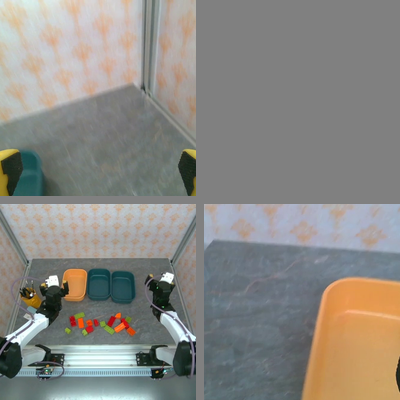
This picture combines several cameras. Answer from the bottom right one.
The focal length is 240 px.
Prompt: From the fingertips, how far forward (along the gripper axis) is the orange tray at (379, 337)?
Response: 20 cm.

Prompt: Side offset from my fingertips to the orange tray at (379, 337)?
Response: Looks like 14 cm to the right.

